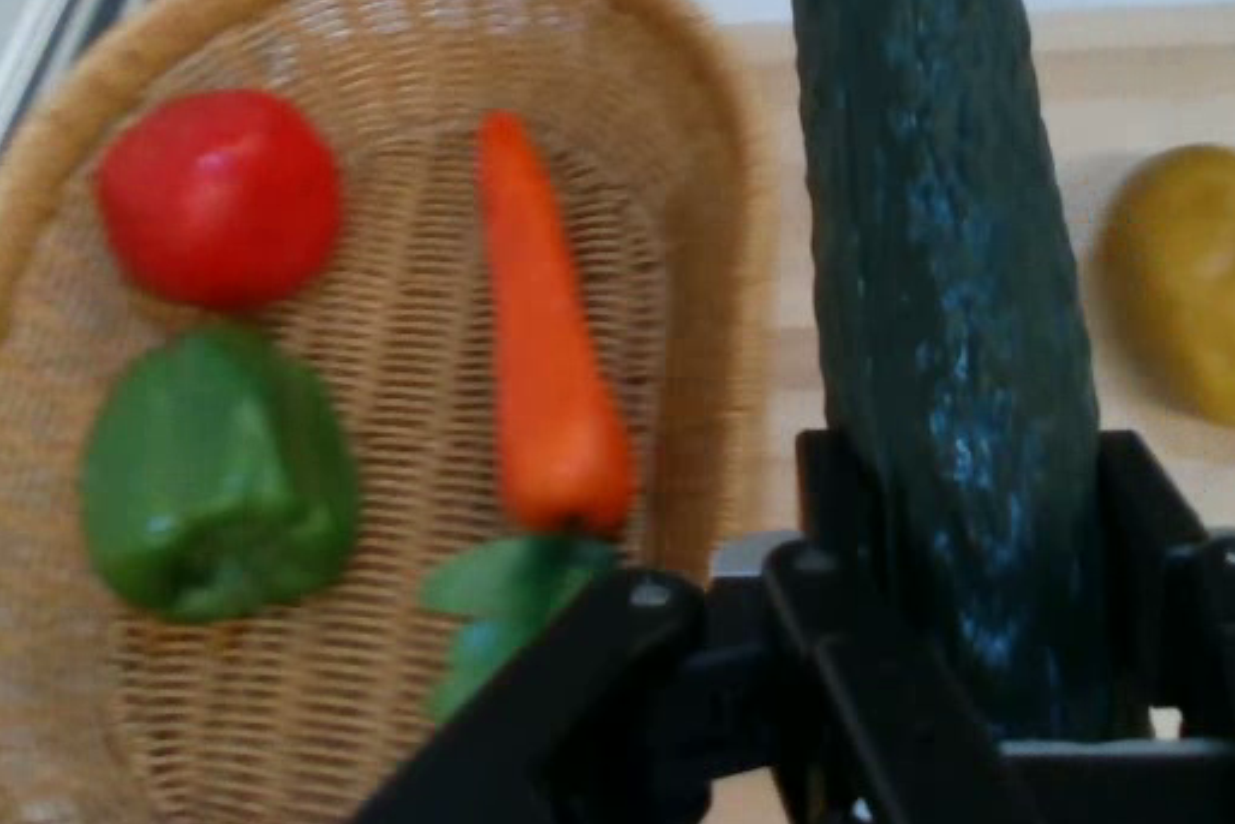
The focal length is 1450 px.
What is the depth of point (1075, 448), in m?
0.16
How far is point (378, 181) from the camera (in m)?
0.54
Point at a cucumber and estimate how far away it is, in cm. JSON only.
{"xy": [933, 166], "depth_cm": 16.9}
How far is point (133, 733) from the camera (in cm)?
44.1
